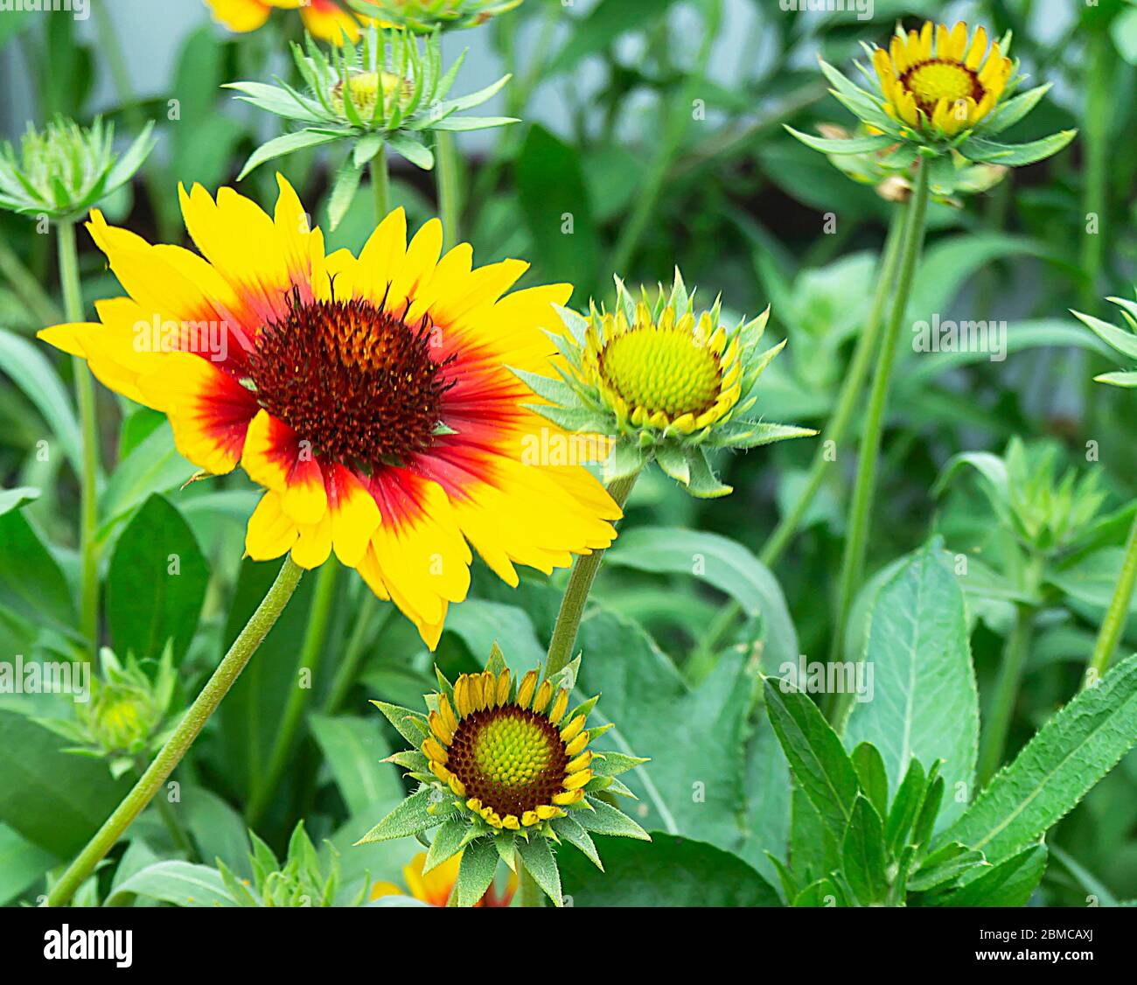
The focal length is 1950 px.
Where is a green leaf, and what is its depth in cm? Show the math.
Location: (920, 675)
Endpoints: (917, 553), (943, 819)
Apparent size = sqrt((943 - 917)**2 + (819 - 553)**2) = 267 px
Physical size ~ 4.0 cm
Depth = focal length * physical size / apparent size = 1950 * 4.0 / 267 = 29.2 cm
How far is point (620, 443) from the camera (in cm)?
22.7
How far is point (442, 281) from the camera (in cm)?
25.1
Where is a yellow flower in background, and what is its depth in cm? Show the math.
Location: (349, 394)
Endpoints: (90, 231), (603, 545)
Apparent size = sqrt((603 - 90)**2 + (545 - 231)**2) = 601 px
Physical size ~ 7.4 cm
Depth = focal length * physical size / apparent size = 1950 * 7.4 / 601 = 24.0 cm
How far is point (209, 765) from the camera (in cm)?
33.3
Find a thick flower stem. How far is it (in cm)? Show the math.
Location: (875, 428)
Endpoints: (833, 719), (924, 159)
Apparent size = sqrt((924 - 833)**2 + (719 - 159)**2) = 567 px
Physical size ~ 8.8 cm
Depth = focal length * physical size / apparent size = 1950 * 8.8 / 567 = 30.3 cm
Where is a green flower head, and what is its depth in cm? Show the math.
Location: (659, 383)
Endpoints: (516, 370), (814, 431)
Apparent size = sqrt((814 - 516)**2 + (431 - 370)**2) = 304 px
Physical size ~ 3.6 cm
Depth = focal length * physical size / apparent size = 1950 * 3.6 / 304 = 23.1 cm
